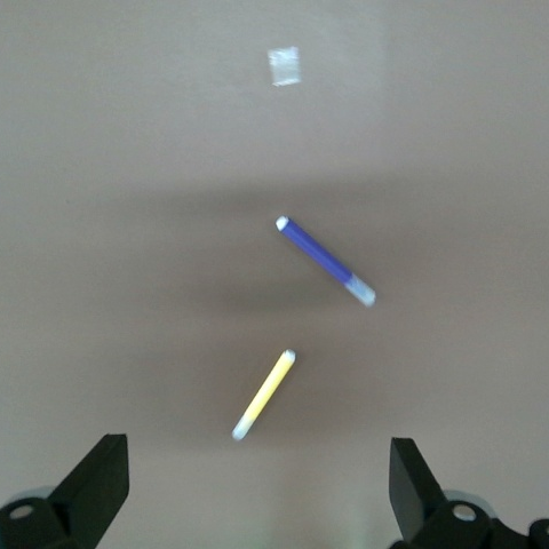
How far ahead along the tool axis is the small pale scrap at (286,57) from the TCP? Measure in cm. Use a full sentence.
The gripper's remaining advance to be level with the small pale scrap at (286,57) is 25.9 cm.
How far should you strafe to line up with the small pale scrap at (286,57)? Measure in cm. Use a full sentence.
Relative to the jaws, the side-to-side position of the small pale scrap at (286,57) is 0.8 cm right.
